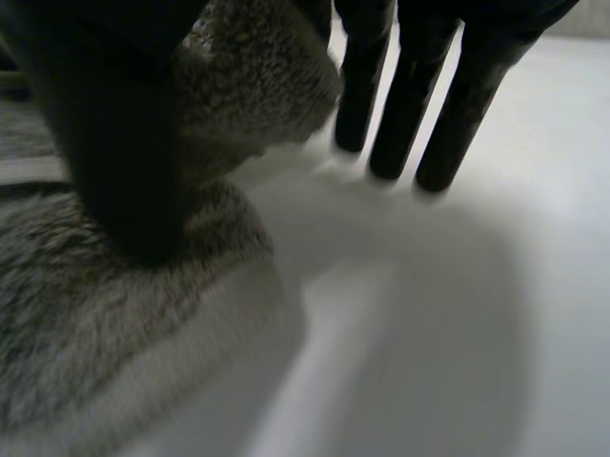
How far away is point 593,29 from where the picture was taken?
0.529 meters

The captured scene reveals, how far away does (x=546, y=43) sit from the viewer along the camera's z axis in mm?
523
